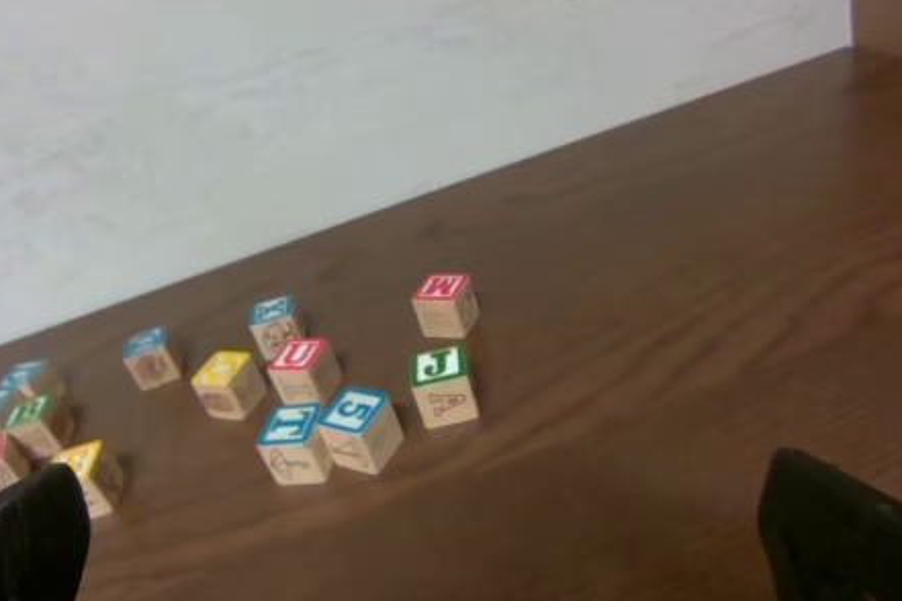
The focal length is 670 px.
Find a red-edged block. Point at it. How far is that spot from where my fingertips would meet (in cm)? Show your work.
Where the fingertips would meet: at (409, 525), depth ≈ 9.5 cm
Red-edged block: at (305, 366), depth ≈ 39.2 cm
Forward = object depth - fingertip depth = 39.2 - 9.5 = 29.7 cm
Right of the fingertips ≈ -6.2 cm
Down from the fingertips ≈ 1.6 cm
Straight-line distance = √(forward² + right² + down²) = √(29.7² + (-6.2)² + 1.6²) = 30.4 cm
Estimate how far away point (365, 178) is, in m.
0.618
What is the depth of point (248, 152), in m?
0.587
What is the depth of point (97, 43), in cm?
52.7
